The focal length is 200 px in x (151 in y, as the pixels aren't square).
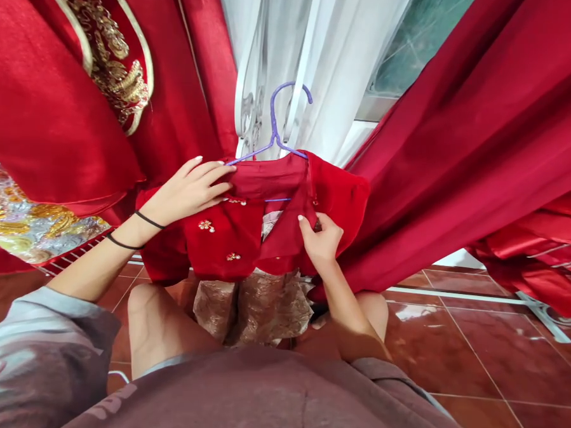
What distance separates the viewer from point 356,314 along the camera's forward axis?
0.33m

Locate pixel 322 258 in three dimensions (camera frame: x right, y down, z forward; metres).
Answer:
(0.055, 0.090, 0.320)

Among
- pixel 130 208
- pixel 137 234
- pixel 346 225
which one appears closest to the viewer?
pixel 137 234

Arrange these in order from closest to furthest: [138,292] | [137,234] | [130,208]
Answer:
[137,234] < [130,208] < [138,292]

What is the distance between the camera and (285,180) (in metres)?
0.34

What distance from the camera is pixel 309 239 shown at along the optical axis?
1.068 ft

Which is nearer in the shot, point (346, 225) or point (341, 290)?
point (341, 290)

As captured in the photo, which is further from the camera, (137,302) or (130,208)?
(137,302)

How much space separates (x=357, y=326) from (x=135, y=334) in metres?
0.48

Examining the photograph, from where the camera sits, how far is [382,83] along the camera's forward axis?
57.1cm

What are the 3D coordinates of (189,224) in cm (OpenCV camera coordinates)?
(-17.1, 2.4, 33.9)

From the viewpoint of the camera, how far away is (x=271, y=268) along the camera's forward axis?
0.53m

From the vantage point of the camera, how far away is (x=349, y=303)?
12.74 inches

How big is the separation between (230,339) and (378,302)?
0.63m

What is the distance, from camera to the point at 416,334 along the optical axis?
3.659ft

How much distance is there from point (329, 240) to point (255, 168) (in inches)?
7.35

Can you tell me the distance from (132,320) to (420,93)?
88.3 centimetres

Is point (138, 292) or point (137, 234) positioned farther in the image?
point (138, 292)

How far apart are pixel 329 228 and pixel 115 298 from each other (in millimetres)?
1218

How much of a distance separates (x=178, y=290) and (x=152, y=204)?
38.46 inches

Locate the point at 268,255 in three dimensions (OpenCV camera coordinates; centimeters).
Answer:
(-3.8, 11.7, 42.8)

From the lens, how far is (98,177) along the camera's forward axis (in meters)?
0.22

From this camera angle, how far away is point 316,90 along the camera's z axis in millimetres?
416
